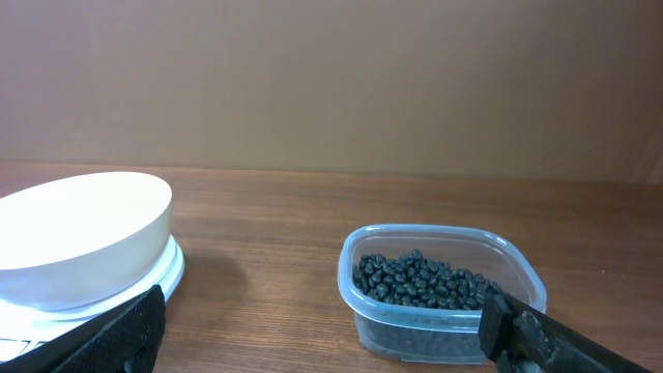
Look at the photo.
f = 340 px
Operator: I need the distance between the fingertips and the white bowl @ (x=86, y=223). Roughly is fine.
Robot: roughly 38 centimetres
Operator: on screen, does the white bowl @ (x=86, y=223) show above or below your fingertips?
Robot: above
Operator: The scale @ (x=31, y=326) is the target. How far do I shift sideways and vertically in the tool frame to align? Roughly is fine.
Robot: 25 centimetres to the left, 15 centimetres down
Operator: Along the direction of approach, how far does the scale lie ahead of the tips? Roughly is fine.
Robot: roughly 13 centimetres
